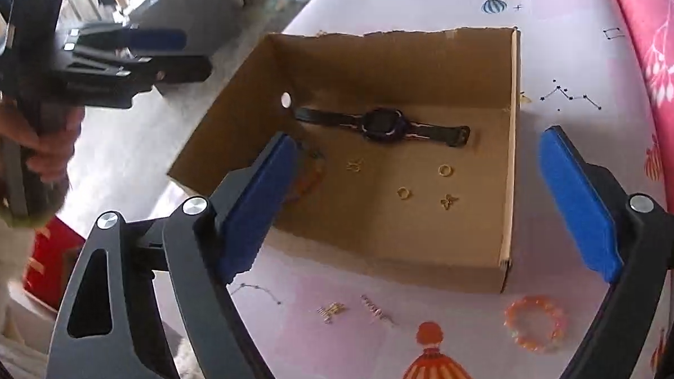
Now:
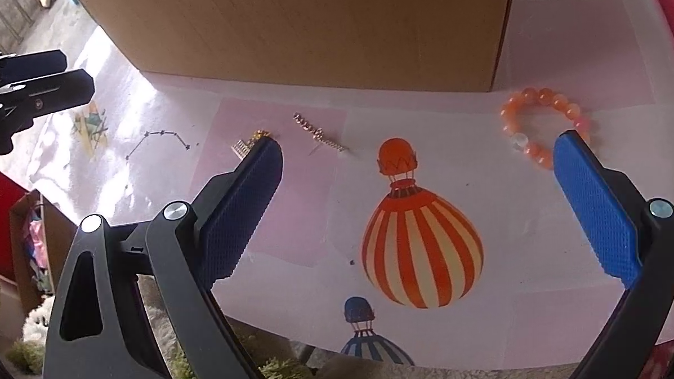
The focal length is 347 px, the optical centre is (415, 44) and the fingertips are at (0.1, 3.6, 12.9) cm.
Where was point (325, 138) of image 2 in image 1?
[382, 316]
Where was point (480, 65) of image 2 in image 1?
[492, 275]
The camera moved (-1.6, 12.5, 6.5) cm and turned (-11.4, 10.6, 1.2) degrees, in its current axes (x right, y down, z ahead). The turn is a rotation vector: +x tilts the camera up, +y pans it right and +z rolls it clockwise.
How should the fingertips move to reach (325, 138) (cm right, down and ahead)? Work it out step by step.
Match in image 1: (382, 316)
Lens distortion: too large to triangulate
Depth by eye ≈ 18.9 cm
Right of the camera ≈ -5.2 cm
Down from the camera ≈ 5.4 cm
Offset = (right, down, depth) - fingertips = (-5.2, 5.4, 18.9) - (0.1, 3.6, 12.9) = (-5.3, 1.8, 6.0) cm
Between the fingers? no
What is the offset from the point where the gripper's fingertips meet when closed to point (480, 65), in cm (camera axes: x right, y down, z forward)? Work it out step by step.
Match in image 1: (492, 275)
Lens distortion: too large to triangulate
Depth by eye ≈ 17.8 cm
Right of the camera = (x - centre x) × depth / focal length = (480 - 415) × 17.8 / 347 = 3.3 cm
Down from the camera = (y - centre y) × depth / focal length = (65 - 44) × 17.8 / 347 = 1.1 cm
Offset = (right, down, depth) - fingertips = (3.3, 1.1, 17.8) - (0.1, 3.6, 12.9) = (3.2, -2.5, 4.9) cm
Between the fingers? no
